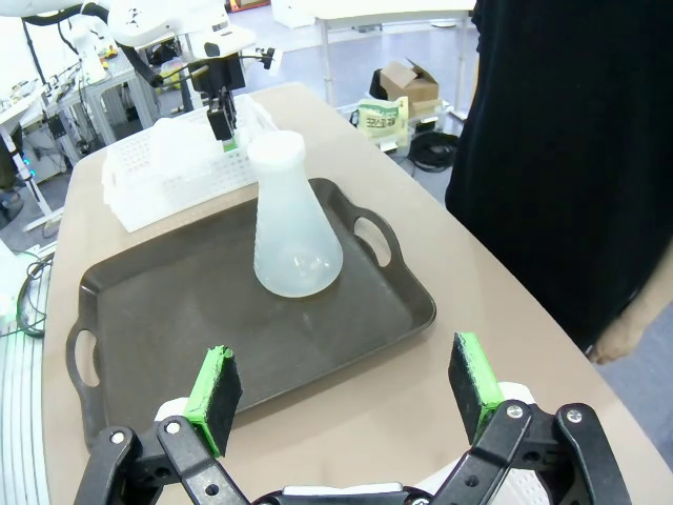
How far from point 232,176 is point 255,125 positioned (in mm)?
192

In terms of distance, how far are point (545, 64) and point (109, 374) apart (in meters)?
0.59

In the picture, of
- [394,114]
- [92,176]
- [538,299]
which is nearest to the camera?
[538,299]

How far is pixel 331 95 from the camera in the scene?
2076mm

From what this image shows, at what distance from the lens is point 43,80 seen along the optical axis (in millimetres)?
1794

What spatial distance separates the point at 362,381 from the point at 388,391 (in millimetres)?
28

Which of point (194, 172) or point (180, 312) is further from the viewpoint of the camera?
point (194, 172)

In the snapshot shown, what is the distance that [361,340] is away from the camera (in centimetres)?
38.6

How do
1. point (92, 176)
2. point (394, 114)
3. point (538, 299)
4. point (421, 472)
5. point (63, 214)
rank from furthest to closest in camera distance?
point (394, 114)
point (92, 176)
point (63, 214)
point (538, 299)
point (421, 472)

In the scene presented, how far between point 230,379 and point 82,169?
0.83m

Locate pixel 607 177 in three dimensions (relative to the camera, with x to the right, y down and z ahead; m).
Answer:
(0.287, -0.091, 0.329)

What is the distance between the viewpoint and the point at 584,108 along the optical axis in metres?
0.32

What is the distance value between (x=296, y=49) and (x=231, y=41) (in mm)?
4104

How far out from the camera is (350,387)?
0.35m

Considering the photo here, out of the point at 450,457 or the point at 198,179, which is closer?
the point at 450,457

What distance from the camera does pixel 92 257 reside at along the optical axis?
510 mm

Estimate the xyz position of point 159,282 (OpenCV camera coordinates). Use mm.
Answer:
(-231, 26, 459)

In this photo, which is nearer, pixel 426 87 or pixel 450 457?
pixel 450 457

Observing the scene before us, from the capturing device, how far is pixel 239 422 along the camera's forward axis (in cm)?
33.7

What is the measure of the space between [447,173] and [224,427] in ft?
6.94

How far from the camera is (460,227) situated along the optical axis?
0.49 metres

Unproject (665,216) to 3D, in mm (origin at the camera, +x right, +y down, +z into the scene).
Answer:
(353, -50, 301)

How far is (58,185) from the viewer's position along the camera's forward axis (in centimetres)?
243.6
